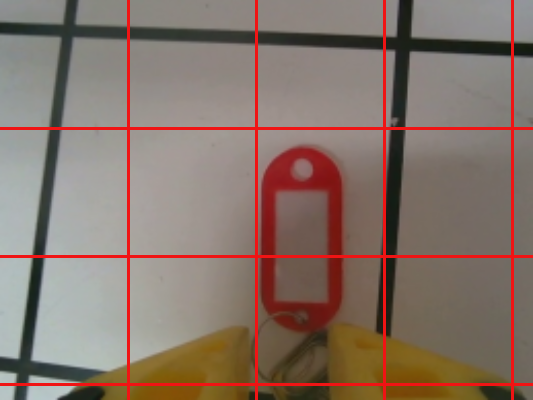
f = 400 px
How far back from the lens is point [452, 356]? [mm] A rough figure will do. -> 99 mm.
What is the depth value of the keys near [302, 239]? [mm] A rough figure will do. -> 107 mm.
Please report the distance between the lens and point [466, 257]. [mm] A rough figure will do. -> 101 mm.
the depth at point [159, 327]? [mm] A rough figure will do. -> 110 mm.
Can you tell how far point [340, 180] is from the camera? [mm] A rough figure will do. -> 106 mm.
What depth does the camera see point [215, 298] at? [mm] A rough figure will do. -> 108 mm.
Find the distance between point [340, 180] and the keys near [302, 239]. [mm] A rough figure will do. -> 19 mm.
